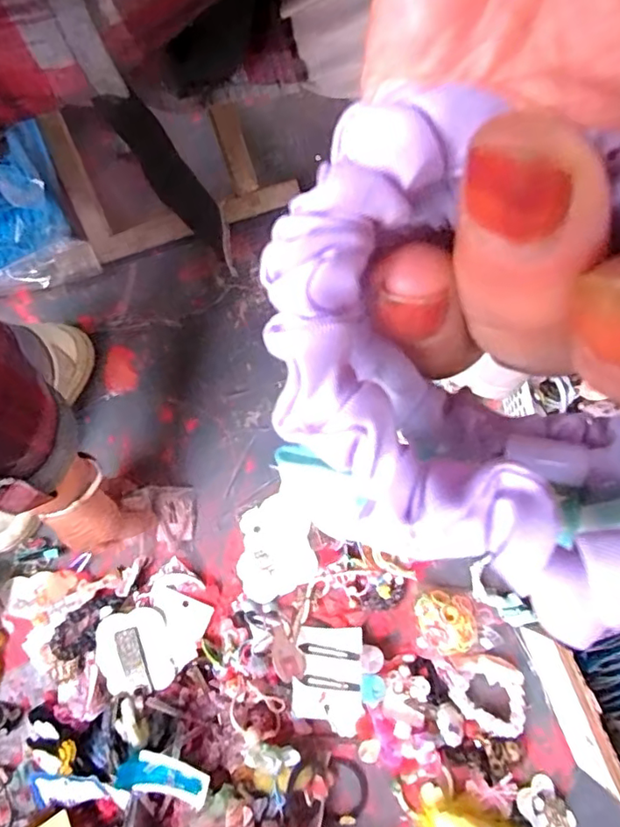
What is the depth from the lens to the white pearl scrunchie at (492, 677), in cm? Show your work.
Edge pixels: (438, 676), (524, 676)
Physical size parallel to the image plane: about 7.9 cm
Apparent size = 524 - 438 = 86 px
Focal length: about 560 px
Depth = focal length * physical size / apparent size = 560 * 7.9 / 86 = 51.4 cm
